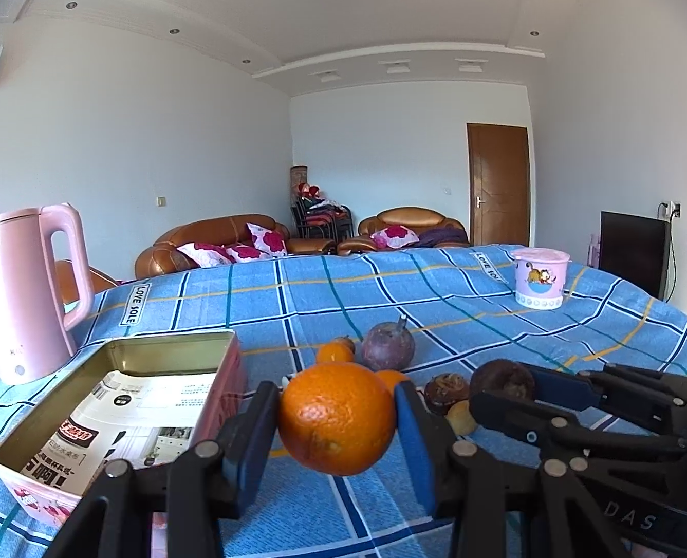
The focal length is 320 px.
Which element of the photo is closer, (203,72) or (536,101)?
(203,72)

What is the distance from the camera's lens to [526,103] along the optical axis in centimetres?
342.9

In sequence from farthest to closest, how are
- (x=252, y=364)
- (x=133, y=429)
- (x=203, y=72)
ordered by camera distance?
(x=203, y=72) > (x=252, y=364) > (x=133, y=429)

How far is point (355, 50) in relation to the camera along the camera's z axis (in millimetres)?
3086

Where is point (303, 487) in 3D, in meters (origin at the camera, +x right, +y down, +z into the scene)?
(-0.023, 0.118, 0.150)

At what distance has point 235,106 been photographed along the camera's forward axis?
3255mm

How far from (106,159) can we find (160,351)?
2.54m

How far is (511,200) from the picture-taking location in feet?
12.69

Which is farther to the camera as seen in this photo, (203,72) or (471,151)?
(471,151)

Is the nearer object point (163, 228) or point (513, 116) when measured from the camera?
point (163, 228)

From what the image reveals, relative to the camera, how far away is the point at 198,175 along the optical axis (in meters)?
2.86

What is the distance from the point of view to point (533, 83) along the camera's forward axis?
3126 mm

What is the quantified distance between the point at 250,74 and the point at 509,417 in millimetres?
4512

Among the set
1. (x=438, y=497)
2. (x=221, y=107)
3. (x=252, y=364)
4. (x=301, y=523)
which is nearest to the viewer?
(x=438, y=497)

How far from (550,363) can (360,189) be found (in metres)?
4.35

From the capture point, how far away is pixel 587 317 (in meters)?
0.37

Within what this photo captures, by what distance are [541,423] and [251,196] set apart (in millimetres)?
3958

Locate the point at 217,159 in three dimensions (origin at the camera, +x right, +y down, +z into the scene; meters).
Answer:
(-1.369, -1.347, 3.103)

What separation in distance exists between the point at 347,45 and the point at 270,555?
13.487 feet

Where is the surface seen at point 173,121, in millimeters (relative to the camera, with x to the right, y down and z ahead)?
(-1611, -1567, 2441)

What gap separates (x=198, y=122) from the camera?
2.76 metres

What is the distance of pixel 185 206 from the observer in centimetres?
273.5

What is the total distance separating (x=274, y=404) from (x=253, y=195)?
3.96 metres
